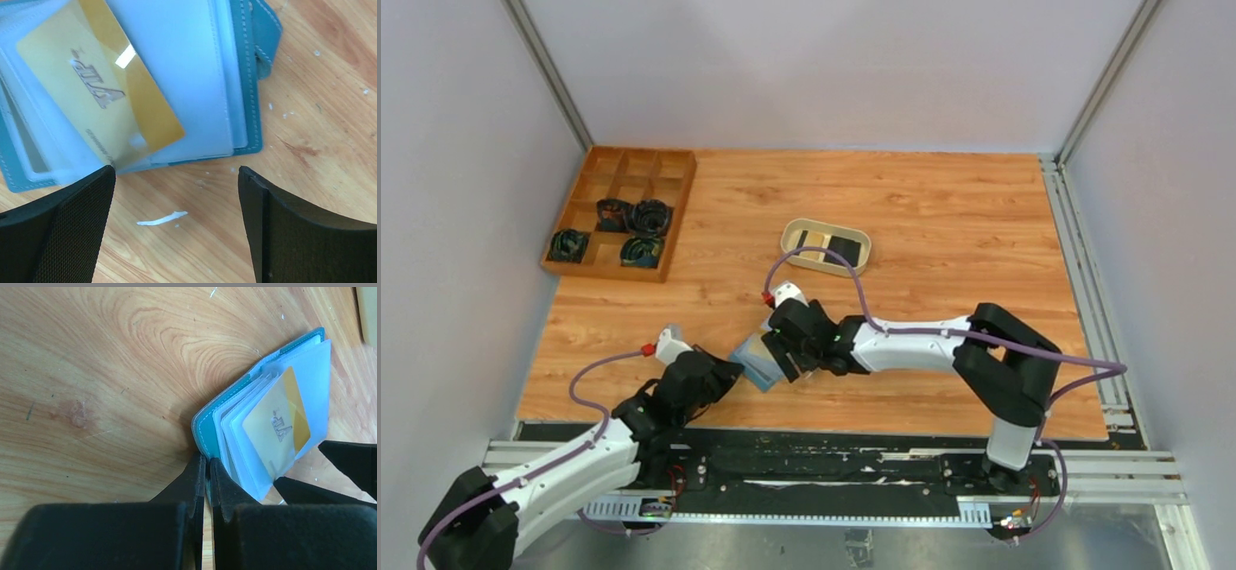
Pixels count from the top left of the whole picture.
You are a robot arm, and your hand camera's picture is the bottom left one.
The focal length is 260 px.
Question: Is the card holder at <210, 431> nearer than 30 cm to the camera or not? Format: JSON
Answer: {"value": true}

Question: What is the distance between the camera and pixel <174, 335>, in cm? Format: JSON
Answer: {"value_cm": 12.8}

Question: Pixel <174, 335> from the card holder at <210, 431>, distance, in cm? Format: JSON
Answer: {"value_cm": 5.3}

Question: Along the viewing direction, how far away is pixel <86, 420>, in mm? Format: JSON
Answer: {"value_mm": 108}

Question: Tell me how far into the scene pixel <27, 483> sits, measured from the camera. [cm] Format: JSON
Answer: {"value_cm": 9.9}

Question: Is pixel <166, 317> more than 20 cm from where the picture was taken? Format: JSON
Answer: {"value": false}

